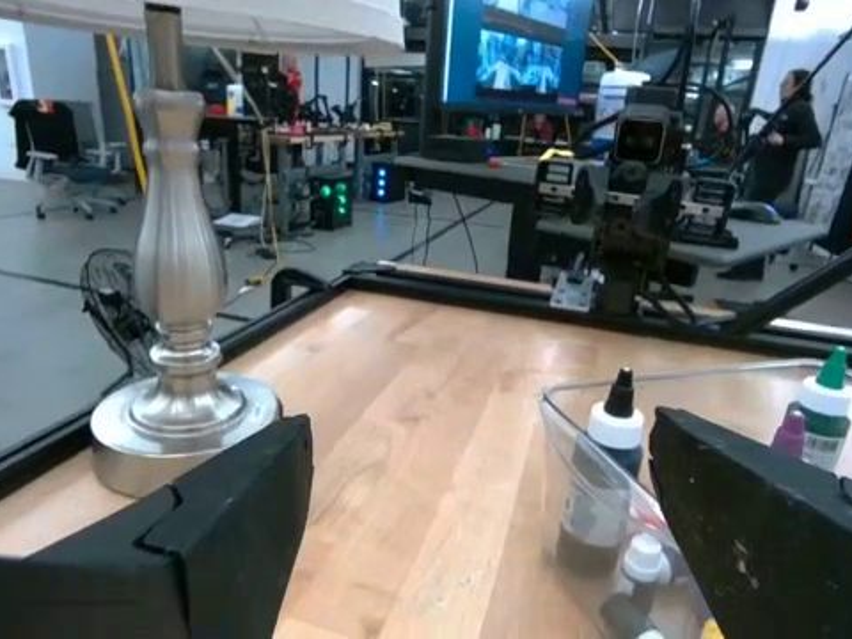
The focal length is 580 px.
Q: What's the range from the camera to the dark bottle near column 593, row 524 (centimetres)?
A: 28.9 cm
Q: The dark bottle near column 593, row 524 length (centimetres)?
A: 11.5 cm
